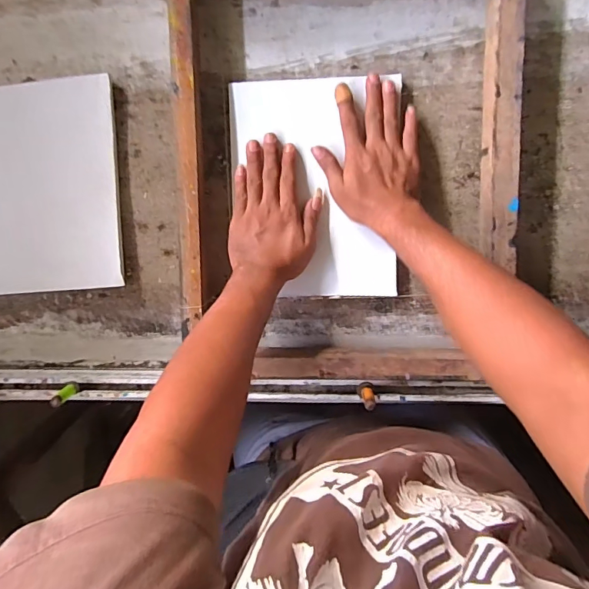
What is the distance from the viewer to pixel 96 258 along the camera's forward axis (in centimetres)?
55.1

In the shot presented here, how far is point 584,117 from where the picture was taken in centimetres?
50.7

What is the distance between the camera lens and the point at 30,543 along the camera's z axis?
277 mm

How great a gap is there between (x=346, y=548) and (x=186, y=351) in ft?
0.65

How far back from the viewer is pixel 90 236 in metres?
0.55

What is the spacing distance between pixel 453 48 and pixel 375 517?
508 millimetres

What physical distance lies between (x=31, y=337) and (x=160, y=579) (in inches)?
17.76

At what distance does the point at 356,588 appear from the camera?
0.927ft

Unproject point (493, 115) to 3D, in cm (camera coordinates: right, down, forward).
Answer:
(22.6, -20.8, 47.8)

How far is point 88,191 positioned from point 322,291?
32.7cm

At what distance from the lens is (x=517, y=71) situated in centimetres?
45.7

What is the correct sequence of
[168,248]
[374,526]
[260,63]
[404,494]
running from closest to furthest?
[374,526], [404,494], [260,63], [168,248]

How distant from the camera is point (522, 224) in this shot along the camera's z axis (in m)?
0.54

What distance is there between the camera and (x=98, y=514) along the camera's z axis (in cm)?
27.9

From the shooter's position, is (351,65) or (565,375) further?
(351,65)

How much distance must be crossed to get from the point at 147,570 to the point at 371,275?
391 millimetres

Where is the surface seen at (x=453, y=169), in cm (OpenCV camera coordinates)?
(19.8, -16.1, 53.2)

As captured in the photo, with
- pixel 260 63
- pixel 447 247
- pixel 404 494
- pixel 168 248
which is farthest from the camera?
pixel 168 248

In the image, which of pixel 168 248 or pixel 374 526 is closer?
pixel 374 526

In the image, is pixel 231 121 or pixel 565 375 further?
pixel 231 121

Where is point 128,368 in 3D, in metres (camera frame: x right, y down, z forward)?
(-0.228, 0.095, 0.598)

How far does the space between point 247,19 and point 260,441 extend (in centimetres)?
58.7

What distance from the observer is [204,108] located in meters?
0.52
